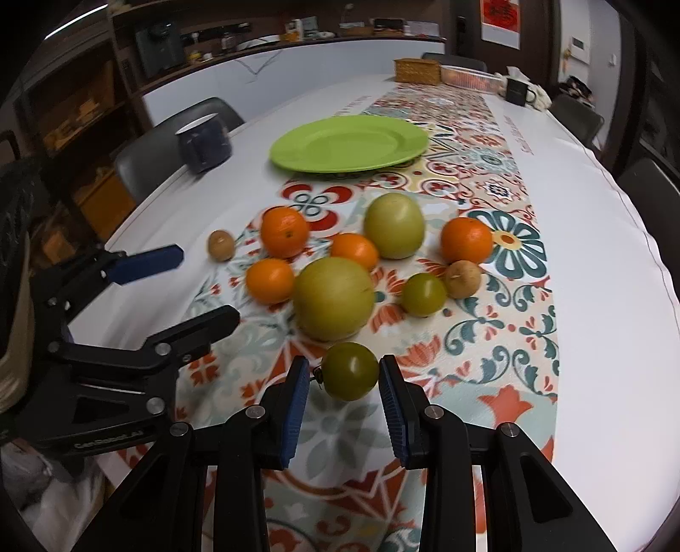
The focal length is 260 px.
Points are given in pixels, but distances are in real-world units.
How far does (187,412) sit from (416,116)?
567 millimetres

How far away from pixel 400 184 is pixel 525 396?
234 mm

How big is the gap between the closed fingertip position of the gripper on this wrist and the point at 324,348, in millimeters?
35

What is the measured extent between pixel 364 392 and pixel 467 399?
6.6cm

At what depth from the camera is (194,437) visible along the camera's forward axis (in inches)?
2.40

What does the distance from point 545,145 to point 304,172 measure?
0.49m

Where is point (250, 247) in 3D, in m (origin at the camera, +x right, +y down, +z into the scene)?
(-0.086, -0.041, 0.227)

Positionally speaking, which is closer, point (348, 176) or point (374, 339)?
point (374, 339)

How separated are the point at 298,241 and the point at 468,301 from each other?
132 mm

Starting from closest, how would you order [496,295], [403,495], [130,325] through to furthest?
[403,495]
[496,295]
[130,325]

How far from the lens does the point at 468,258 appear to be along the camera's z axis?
6.60 inches

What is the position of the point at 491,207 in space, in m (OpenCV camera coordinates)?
(0.154, -0.089, 0.232)

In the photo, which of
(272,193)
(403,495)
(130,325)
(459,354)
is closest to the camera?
(403,495)

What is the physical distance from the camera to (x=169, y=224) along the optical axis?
0.919 feet

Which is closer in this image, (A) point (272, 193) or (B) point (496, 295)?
(B) point (496, 295)

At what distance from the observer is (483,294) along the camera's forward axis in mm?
172

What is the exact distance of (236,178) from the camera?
323 mm

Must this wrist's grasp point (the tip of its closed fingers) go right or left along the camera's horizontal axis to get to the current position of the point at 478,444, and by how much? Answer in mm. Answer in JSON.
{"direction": "right", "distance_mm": 40}

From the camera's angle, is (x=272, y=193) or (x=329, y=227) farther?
(x=272, y=193)

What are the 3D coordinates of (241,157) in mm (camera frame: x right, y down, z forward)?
(-171, -225, 372)

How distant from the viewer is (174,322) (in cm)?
18.6

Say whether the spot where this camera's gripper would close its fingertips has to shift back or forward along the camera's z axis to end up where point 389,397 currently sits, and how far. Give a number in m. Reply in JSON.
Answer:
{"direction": "back", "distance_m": 0.041}

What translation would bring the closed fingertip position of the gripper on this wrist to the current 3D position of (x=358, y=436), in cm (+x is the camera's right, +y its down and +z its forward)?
(0.7, 4.3, -0.1)

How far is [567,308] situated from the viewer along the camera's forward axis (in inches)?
6.08

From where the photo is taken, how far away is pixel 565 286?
167 mm

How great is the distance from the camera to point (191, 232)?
0.849 ft

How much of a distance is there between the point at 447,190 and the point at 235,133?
0.49m
